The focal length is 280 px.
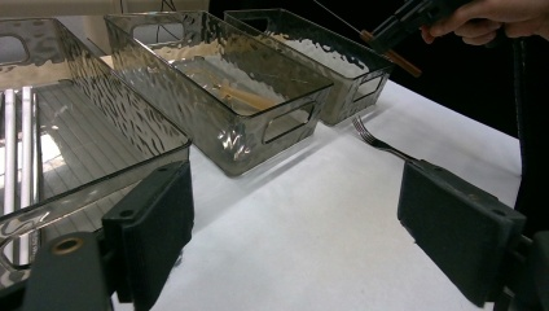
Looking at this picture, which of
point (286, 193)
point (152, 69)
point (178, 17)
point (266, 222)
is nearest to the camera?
point (266, 222)

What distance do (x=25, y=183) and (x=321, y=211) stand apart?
26.1cm

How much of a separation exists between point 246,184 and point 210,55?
11.03 inches

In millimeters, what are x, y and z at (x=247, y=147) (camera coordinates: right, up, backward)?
(-24, 8, -269)

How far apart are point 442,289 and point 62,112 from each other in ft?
1.375

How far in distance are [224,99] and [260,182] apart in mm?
161

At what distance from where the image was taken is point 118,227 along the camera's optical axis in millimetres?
62

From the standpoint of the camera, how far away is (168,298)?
19.1 cm

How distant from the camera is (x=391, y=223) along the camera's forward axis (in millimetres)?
287

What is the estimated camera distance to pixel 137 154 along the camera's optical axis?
0.924 ft

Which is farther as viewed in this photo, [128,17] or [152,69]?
[128,17]

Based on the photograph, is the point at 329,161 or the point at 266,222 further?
the point at 329,161

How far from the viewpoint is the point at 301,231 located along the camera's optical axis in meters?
0.256

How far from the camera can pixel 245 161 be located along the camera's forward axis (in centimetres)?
28.3

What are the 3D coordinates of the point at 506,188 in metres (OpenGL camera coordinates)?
(0.318, -0.046, -0.378)

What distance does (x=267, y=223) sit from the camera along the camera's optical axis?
255 mm

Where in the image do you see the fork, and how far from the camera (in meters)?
(381,144), 0.394 meters

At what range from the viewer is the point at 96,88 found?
0.301 metres
